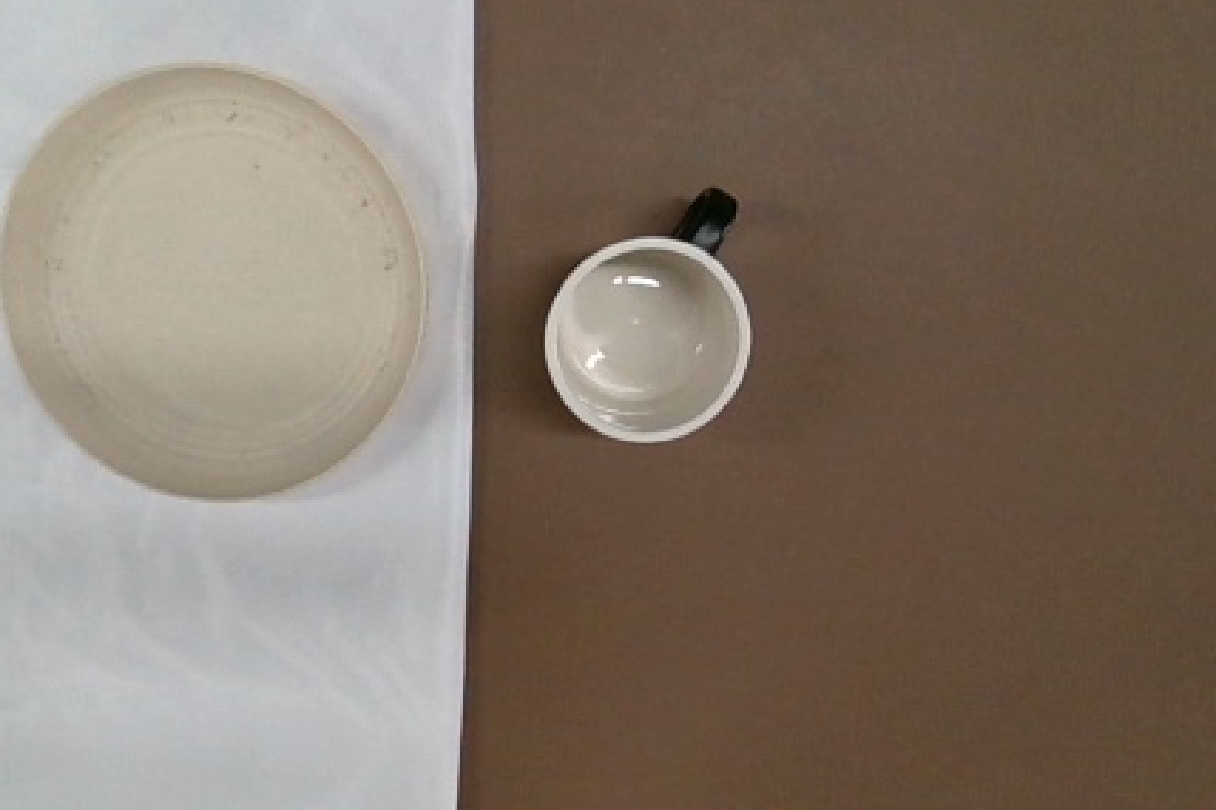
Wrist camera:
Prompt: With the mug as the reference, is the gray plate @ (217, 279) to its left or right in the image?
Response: left

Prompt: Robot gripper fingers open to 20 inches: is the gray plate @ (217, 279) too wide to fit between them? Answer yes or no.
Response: no

